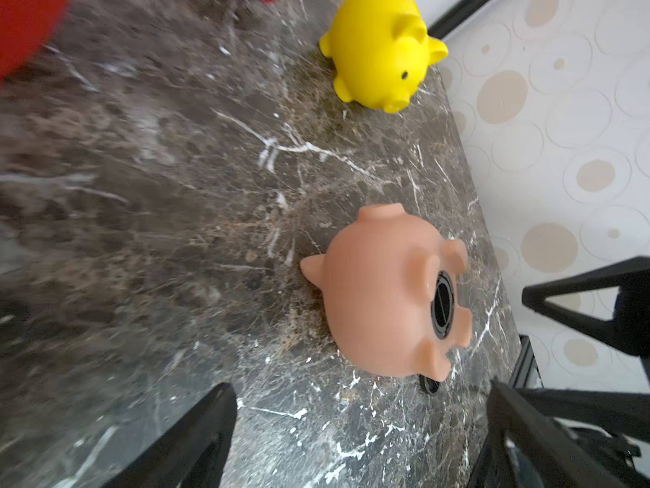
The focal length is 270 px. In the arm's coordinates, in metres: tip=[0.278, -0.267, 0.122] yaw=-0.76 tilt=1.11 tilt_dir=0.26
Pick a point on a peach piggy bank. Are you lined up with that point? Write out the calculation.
Peach piggy bank: at (389, 268)
Spot straight below the gripper: (227, 386)
Offset right in the picture ≈ 0.048 m
Offset up in the picture ≈ 0.061 m
Picture right, in the arm's axes = (cos(yaw), sin(yaw)) = (cos(-0.76), sin(-0.76)) = (0.725, -0.689)
Picture up, in the arm's axes = (-sin(yaw), cos(yaw)) = (0.689, 0.725)
Move = offset right × picture right + offset up × picture up = 0.048 × (0.725, -0.689) + 0.061 × (0.689, 0.725) = (0.077, 0.011) m
Goal = tip + move = (0.278, -0.267) + (0.077, 0.011) = (0.355, -0.256) m
Distance to move = √(0.077² + 0.011²) = 0.078 m
Lined up (within 0.02 m)? 0.078 ≥ 0.02, so no
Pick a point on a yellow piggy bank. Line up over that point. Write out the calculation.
Yellow piggy bank: at (381, 48)
Spot straight below the gripper: (227, 386)
Offset right in the picture ≈ 0.064 m
Offset up in the picture ≈ 0.279 m
Picture right, in the arm's axes = (cos(yaw), sin(yaw)) = (cos(-0.76), sin(-0.76)) = (0.725, -0.689)
Picture up, in the arm's axes = (-sin(yaw), cos(yaw)) = (0.689, 0.725)
Move = offset right × picture right + offset up × picture up = 0.064 × (0.725, -0.689) + 0.279 × (0.689, 0.725) = (0.239, 0.158) m
Goal = tip + move = (0.278, -0.267) + (0.239, 0.158) = (0.517, -0.109) m
Distance to move = √(0.239² + 0.158²) = 0.287 m
Lined up to begin with (within 0.02 m)? 0.287 ≥ 0.02, so no
